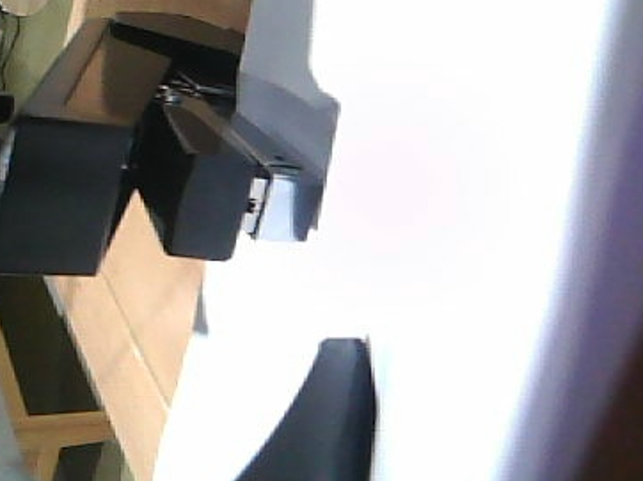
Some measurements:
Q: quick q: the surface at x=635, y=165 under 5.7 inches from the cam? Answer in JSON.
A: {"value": true}
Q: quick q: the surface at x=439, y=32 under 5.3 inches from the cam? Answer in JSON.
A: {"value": true}
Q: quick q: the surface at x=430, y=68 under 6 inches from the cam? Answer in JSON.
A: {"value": true}
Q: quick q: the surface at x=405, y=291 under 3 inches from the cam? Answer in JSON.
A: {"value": false}
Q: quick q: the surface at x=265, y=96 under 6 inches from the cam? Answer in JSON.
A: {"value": false}
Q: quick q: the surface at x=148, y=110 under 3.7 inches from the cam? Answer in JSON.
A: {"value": false}
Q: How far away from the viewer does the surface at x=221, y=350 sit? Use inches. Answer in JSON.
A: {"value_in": 9.3}
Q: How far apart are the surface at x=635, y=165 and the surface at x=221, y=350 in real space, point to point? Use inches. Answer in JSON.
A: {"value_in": 6.7}
